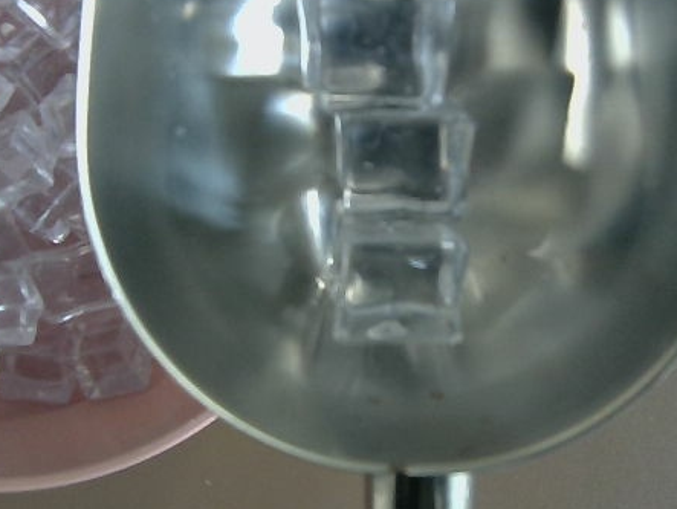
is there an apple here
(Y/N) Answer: N
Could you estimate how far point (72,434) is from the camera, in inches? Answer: 8.4
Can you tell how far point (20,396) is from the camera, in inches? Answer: 8.8
